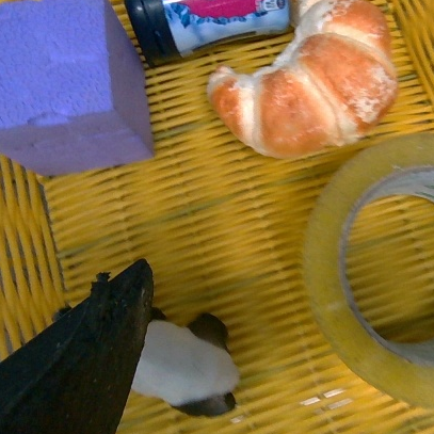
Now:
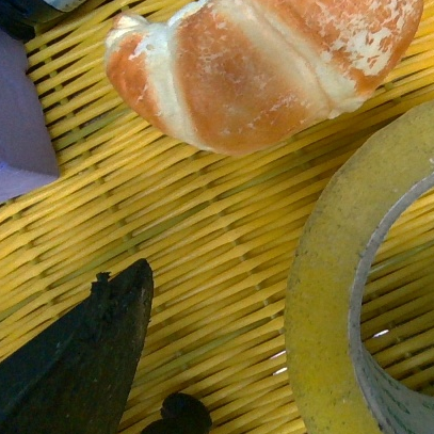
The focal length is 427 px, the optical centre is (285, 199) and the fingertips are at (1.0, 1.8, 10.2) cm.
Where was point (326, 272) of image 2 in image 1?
[331, 215]
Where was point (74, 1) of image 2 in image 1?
[191, 52]
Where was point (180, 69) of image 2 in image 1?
[262, 100]
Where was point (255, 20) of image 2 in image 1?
[308, 82]
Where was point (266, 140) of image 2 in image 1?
[299, 150]
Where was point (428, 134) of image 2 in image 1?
[393, 153]
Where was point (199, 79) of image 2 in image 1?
[272, 107]
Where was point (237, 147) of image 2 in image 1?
[282, 152]
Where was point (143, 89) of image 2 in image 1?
[234, 107]
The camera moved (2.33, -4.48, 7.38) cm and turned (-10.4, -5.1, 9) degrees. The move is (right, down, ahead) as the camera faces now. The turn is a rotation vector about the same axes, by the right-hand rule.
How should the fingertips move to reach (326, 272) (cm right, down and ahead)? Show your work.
In image 1: (331, 215)
Lens distortion: small
Corrected for the turn = (331, 215) rotated by (10.4, 5.1, -9) degrees = (366, 126)
Parallax in y = 126 - 272 = -146 px
Pixels from centre = 126 - 199 = -73 px
Depth = (focal length · move down - pixels from centre · move ahead) / parallax = (427 · (-4.48) - (-73) · 7.38) / (-146) = (-1912.96 - (-538.74)) / (-146) = -1374.22 / (-146) = 9.4 cm
Right of the camera = (x - centre x) · depth / focal length = (326 - 285) · 9.4 / 427 = 0.9 cm
Down from the camera = (y - centre y) · depth / focal length = (272 - 199) · 9.4 / 427 = 1.6 cm
Offset = (right, down, depth) - fingertips = (0.9, 1.6, 9.4) - (1.0, 1.8, 10.2) = (-0.1, -0.2, -0.8) cm
Between the fingers? yes
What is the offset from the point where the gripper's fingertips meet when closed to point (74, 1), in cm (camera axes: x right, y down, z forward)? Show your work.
In image 1: (191, 52)
Lens distortion: small
Corrected for the turn = (191, 52) rotated by (10.4, 5.1, -9) degrees = (195, -22)
Parallax in x = 195 - 74 = 121 px
Pixels from centre = 195 - 285 = -90 px
Depth = (focal length · move right - pixels from centre · move ahead) / parallax = (427 · 2.33 - (-90) · 7.38) / 121 = (994.91 - (-664.2)) / 121 = 1659.11 / 121 = 13.7 cm
Right of the camera = (x - centre x) · depth / focal length = (74 - 285) · 13.7 / 427 = -6.8 cm
Down from the camera = (y - centre y) · depth / focal length = (1 - 199) · 13.7 / 427 = -6.4 cm
Offset = (right, down, depth) - fingertips = (-6.8, -6.4, 13.7) - (1.0, 1.8, 10.2) = (-7.8, -8.2, 3.5) cm
Between the fingers? no
